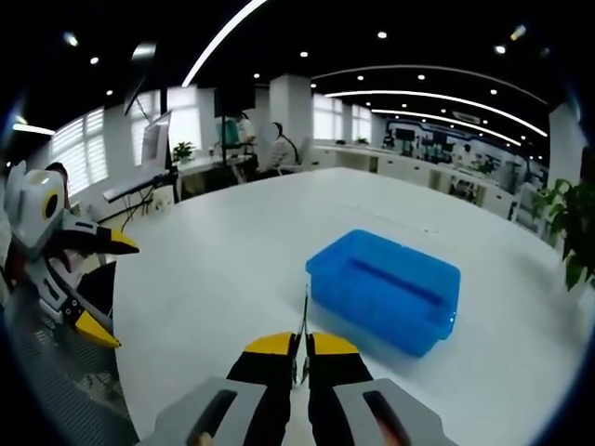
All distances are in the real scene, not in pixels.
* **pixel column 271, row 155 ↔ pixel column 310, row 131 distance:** 256 centimetres
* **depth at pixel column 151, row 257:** 31 centimetres
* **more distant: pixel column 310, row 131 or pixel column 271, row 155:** pixel column 310, row 131
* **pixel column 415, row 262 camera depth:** 23 centimetres
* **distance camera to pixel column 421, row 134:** 405 centimetres
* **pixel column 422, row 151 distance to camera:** 422 centimetres
